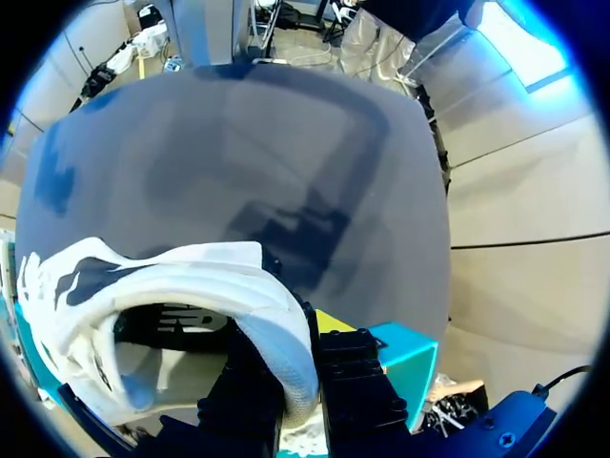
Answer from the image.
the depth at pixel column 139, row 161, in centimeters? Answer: 29.7
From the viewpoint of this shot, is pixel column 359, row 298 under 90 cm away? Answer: Yes.
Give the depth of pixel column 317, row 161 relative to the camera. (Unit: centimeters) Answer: 38.5
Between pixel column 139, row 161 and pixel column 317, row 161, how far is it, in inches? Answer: 15.0
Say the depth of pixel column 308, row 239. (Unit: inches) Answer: 14.4
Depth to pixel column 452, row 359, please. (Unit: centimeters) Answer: 105.4
